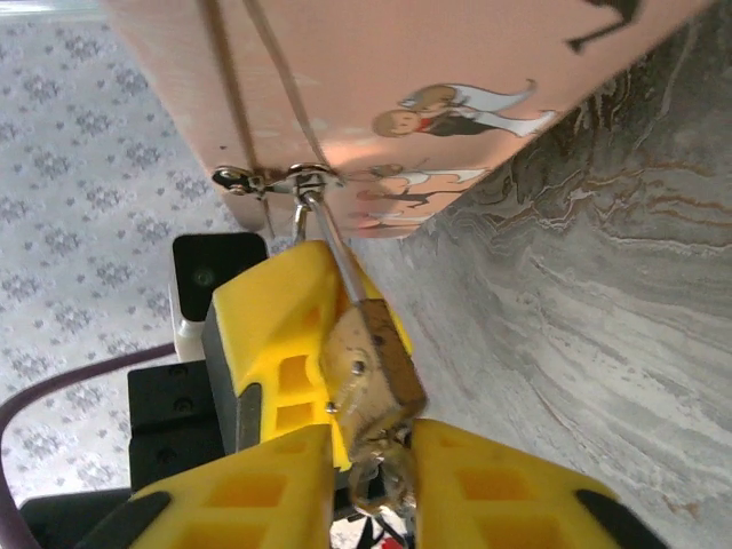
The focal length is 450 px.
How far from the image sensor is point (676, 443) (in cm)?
11.6

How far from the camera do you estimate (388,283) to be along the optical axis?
1.450ft

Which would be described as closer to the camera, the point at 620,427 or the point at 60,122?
the point at 620,427

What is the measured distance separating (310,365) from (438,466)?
1.62 inches

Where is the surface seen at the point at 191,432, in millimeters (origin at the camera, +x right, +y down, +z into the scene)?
(-59, 53, 149)

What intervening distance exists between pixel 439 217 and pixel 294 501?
22.0cm

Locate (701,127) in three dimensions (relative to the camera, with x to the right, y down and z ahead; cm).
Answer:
(7.2, -3.2, 9.6)

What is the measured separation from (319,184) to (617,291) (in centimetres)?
9.3

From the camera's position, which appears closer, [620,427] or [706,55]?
[706,55]

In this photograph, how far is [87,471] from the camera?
0.62m

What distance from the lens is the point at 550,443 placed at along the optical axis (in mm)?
179

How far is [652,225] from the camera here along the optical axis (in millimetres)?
113

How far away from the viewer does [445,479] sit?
0.07 meters

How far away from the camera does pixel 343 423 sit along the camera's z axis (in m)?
0.09

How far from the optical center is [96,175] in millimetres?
657

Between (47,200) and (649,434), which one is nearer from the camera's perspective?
(649,434)

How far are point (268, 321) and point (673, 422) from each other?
0.11 meters

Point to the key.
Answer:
[372, 494]
